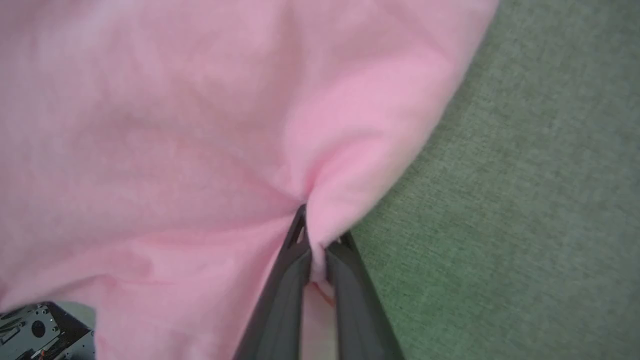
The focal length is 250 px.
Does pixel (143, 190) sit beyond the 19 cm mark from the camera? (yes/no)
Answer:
no
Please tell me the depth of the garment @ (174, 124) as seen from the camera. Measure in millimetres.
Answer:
roughly 102 mm
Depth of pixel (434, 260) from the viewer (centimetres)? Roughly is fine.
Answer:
roughly 10 cm
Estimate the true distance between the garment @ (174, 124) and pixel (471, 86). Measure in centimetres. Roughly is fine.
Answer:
roughly 12 cm
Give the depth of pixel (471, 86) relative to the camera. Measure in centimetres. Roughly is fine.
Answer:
roughly 10 cm
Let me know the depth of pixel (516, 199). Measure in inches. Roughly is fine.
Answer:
roughly 4 in
